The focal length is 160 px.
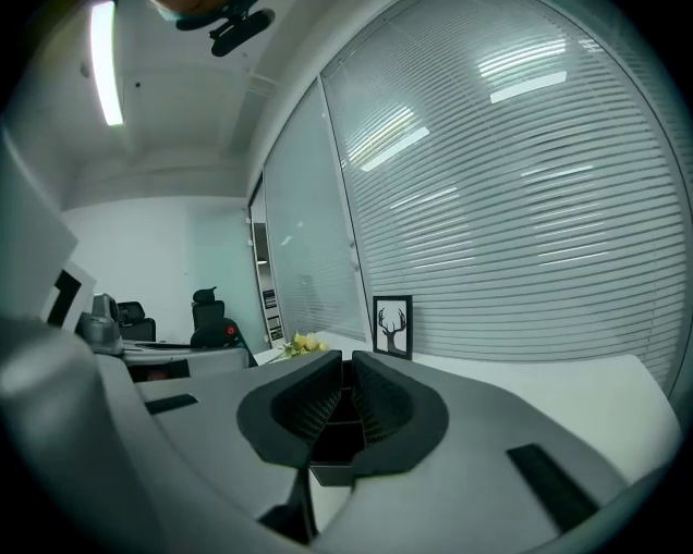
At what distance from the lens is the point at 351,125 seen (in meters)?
0.59

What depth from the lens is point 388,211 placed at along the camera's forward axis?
1.827ft

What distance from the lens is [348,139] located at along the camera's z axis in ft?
2.03

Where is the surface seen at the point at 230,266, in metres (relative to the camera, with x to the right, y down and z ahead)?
(-1.678, -0.150, 2.095)

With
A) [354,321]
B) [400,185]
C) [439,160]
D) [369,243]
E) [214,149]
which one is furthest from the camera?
[214,149]

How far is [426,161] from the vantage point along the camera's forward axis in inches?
16.54

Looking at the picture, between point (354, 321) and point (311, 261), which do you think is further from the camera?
point (311, 261)

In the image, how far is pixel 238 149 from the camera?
209.9 centimetres

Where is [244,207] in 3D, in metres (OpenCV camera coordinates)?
(-1.602, -1.089, 2.228)

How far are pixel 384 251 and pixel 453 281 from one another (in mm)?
264

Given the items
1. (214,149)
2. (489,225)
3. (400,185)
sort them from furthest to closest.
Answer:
1. (214,149)
2. (400,185)
3. (489,225)

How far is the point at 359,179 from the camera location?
24.53 inches

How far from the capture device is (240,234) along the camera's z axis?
2.19 m

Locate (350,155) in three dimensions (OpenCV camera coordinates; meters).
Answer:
(0.017, -0.542, 0.630)

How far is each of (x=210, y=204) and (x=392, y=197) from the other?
106.11 inches

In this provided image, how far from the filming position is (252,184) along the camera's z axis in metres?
1.87

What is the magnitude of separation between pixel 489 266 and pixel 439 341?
0.930ft

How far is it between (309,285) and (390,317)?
2.035 feet

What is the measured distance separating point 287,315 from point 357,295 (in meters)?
0.97

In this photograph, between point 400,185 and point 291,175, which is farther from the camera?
point 291,175

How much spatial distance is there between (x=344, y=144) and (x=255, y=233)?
2.25m

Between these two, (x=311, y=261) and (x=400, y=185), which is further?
(x=311, y=261)

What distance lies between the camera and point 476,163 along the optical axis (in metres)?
0.32
